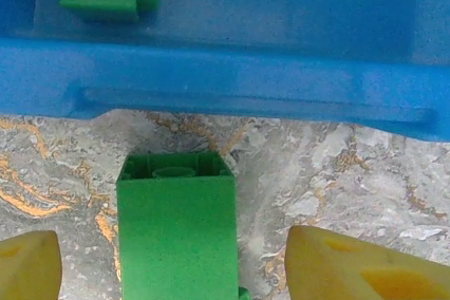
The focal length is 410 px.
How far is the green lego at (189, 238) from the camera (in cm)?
11.0
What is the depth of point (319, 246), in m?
0.08
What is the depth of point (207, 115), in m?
0.14
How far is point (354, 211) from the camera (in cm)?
14.3
